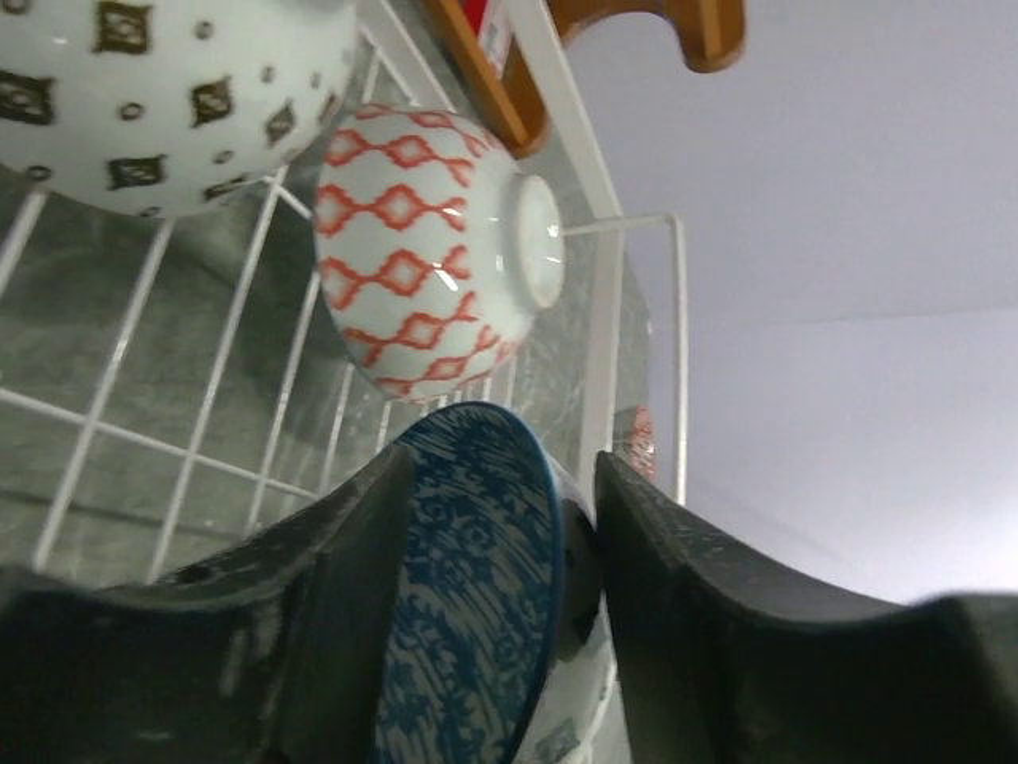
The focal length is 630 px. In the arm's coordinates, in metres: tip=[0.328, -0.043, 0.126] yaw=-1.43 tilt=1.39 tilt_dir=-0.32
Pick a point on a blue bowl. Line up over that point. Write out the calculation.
Blue bowl: at (479, 605)
Going straight down, the gripper lands at: (498, 465)
Gap right in the picture ≈ -0.007 m
Gap up in the picture ≈ -0.032 m
Picture right, in the arm's axes = (cos(yaw), sin(yaw)) = (cos(-1.43), sin(-1.43)) = (0.140, -0.990)
Picture up, in the arm's axes = (-sin(yaw), cos(yaw)) = (0.990, 0.140)
Move = gap right · picture right + gap up · picture up = -0.007 · (0.140, -0.990) + (-0.032) · (0.990, 0.140) = (-0.033, 0.002) m
Goal = tip + move = (0.328, -0.043) + (-0.033, 0.002) = (0.295, -0.041) m
Distance to move = √((-0.033)² + 0.002²) = 0.033 m
Lined up already (within 0.02 m)? 0.033 ≥ 0.02, so no
